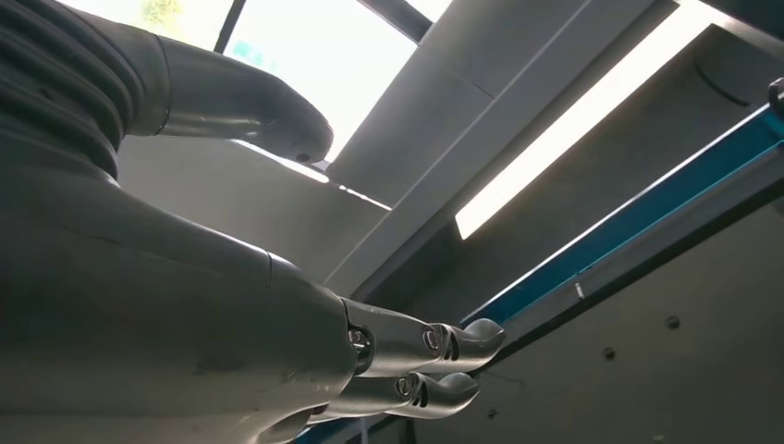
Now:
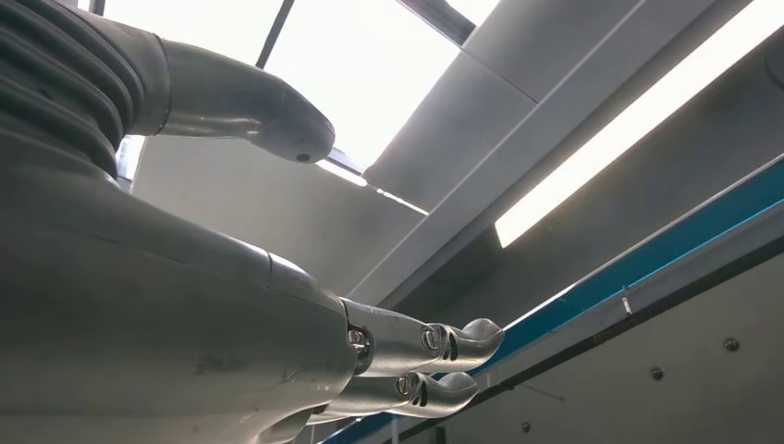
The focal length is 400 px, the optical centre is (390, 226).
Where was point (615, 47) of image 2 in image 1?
[564, 45]
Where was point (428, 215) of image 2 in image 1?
[391, 210]
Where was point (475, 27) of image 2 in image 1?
[432, 24]
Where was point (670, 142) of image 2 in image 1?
[616, 136]
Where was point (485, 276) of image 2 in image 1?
[448, 268]
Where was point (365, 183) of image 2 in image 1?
[327, 180]
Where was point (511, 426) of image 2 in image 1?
[477, 413]
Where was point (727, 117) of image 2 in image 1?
[665, 111]
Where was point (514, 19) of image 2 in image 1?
[469, 17]
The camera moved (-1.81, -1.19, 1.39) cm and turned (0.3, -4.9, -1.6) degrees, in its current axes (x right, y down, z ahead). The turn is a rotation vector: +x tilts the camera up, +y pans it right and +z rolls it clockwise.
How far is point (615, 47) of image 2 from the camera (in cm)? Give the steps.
In image 1: (564, 45)
Lens distortion: small
Without the rotation = (564, 45) rotated by (-0.3, 4.9, 1.6) degrees = (611, 45)
Shift in x = 611 - 615 = -4 px, too small to triangulate
Depth ≈ 206.6 cm
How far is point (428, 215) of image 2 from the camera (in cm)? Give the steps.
In image 1: (391, 210)
Lens distortion: small
Without the rotation = (391, 210) rotated by (-0.3, 4.9, 1.6) degrees = (426, 213)
Shift in x = 426 - 428 = -2 px, too small to triangulate
Depth ≈ 269.8 cm
